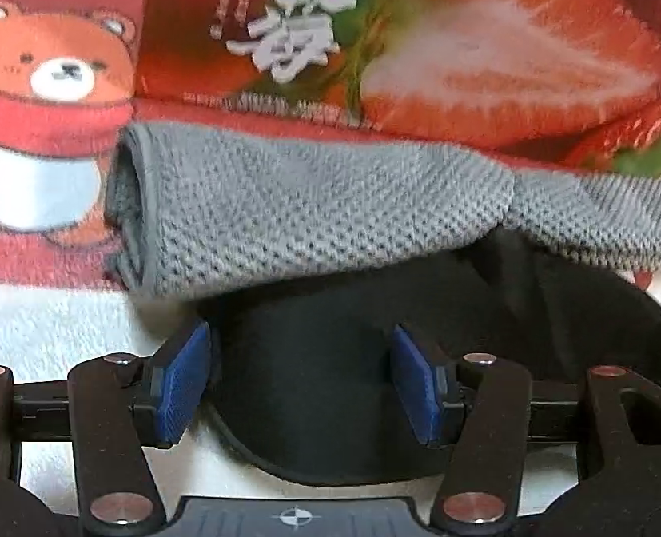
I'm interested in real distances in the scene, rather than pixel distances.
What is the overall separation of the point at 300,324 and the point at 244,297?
17mm

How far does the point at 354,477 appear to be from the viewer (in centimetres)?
15.6

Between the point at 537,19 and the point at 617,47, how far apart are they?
0.047m

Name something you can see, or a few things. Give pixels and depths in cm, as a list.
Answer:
- black soft eye mask (309, 371): 15.8 cm
- grey knitted cloth (309, 203): 17.5 cm
- red strawberry box (436, 3): 20.2 cm

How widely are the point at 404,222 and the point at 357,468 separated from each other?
76 millimetres

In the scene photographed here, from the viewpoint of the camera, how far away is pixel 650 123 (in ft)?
0.906

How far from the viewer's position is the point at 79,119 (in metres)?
0.210

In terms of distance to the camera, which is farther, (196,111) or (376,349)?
(196,111)

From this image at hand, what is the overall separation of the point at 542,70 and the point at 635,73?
0.175 feet

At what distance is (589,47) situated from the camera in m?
0.227

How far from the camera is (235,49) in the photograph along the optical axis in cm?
21.0

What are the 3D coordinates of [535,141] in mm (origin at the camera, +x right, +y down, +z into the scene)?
(102, -60, 276)

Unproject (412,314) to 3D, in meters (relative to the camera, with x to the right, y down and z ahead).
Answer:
(0.024, 0.014, 0.176)

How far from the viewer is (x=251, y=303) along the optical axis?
6.44 inches

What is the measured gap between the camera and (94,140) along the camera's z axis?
0.207m

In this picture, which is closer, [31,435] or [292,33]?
[31,435]

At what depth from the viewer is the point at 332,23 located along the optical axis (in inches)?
8.10

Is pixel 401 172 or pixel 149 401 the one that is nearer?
pixel 149 401
